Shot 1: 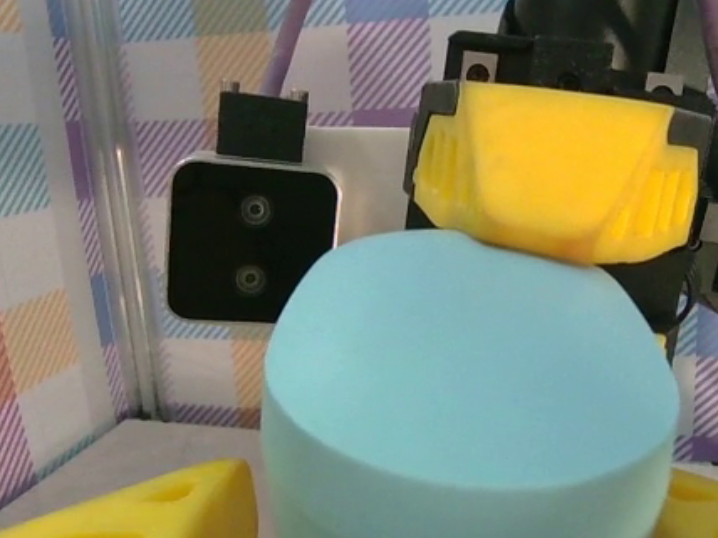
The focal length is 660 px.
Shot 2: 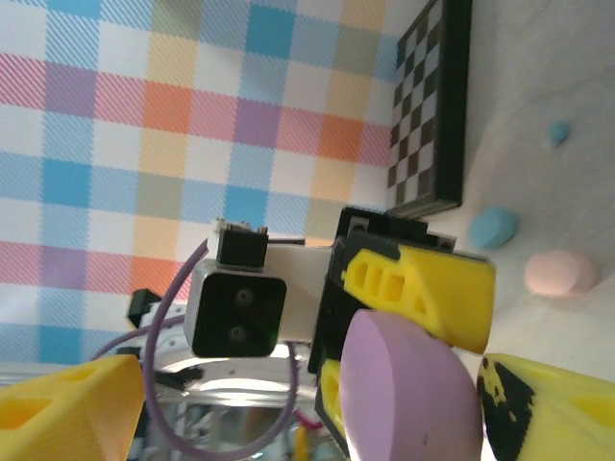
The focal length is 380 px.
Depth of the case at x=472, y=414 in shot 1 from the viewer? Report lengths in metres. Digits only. 0.054
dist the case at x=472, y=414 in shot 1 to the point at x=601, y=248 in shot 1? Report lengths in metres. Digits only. 0.039
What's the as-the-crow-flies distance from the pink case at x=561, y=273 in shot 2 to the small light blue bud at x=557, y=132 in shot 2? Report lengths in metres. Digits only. 0.146
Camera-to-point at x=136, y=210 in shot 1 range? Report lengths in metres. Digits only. 0.803
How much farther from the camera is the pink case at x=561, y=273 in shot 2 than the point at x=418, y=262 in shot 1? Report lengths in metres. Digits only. 0.254
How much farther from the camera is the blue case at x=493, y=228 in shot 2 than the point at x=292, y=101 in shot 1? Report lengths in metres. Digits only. 0.255
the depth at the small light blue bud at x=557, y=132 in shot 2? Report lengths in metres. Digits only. 0.374
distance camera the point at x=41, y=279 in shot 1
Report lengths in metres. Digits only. 0.719
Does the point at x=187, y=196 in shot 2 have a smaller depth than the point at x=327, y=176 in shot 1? No
